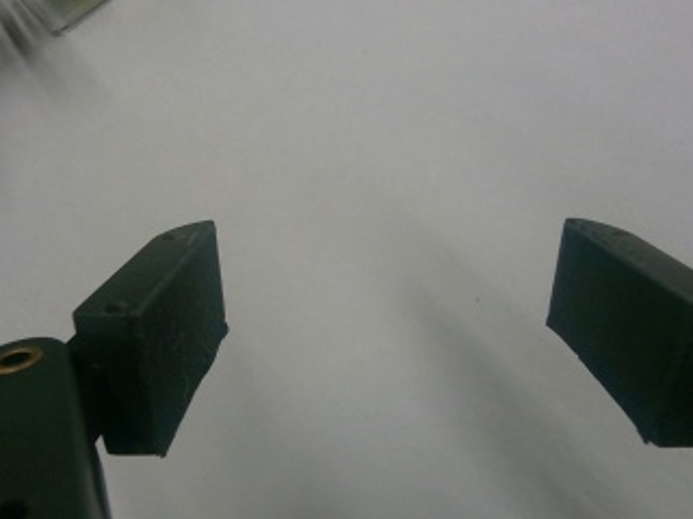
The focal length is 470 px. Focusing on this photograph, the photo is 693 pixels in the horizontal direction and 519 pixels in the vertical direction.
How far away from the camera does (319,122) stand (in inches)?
8.55

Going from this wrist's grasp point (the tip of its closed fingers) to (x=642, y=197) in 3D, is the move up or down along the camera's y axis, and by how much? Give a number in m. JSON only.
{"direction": "up", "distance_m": 0.028}

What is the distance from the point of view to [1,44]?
0.32 meters

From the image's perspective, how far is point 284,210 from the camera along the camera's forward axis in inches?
7.86

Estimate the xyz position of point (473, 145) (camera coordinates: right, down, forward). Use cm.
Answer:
(5.2, -4.6, 19.1)

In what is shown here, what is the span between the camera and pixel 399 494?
0.14 meters

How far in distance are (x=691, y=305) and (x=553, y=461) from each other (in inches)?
3.40

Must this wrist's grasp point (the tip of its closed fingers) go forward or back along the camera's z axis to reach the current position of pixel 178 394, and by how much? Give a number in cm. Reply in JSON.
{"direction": "back", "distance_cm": 3.2}

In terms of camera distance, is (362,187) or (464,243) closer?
(464,243)

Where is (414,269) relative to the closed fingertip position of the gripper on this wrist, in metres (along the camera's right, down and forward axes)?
(0.014, -0.003, 0.061)

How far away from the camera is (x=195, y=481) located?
15.9 centimetres

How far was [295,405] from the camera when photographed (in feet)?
0.53

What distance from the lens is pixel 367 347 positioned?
6.49 inches

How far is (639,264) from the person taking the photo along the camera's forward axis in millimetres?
79

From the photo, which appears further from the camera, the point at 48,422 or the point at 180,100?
the point at 180,100

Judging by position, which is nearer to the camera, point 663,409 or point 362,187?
point 663,409

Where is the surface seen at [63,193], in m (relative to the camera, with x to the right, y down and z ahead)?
(-0.143, -0.034, 0.240)

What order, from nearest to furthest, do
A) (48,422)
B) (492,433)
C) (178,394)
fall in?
(48,422) → (178,394) → (492,433)

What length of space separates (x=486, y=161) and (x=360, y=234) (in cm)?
5.8

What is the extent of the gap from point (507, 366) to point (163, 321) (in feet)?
0.37

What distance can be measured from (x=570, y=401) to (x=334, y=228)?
103mm

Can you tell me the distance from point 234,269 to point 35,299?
9.8 cm

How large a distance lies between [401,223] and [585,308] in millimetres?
98

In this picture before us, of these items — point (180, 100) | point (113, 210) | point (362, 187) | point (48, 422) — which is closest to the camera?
point (48, 422)

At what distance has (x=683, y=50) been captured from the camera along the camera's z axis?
0.608 feet

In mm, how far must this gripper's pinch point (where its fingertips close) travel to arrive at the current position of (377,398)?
59

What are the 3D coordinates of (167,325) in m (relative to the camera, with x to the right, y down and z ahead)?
(-0.029, 0.011, 0.077)
